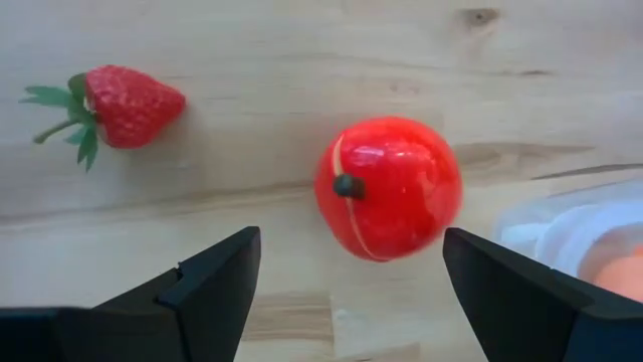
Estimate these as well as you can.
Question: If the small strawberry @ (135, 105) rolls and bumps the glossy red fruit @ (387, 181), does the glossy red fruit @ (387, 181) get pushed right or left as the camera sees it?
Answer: right

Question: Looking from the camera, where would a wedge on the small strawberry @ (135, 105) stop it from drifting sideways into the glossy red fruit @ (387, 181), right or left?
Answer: right

